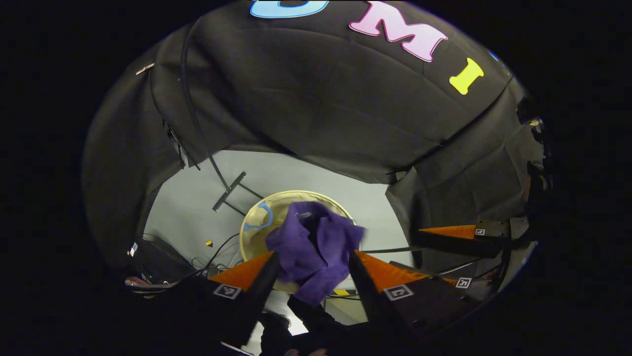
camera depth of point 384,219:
98 centimeters
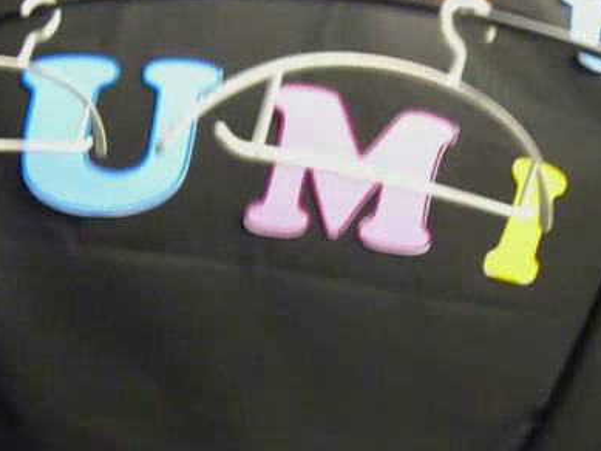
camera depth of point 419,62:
88 centimeters
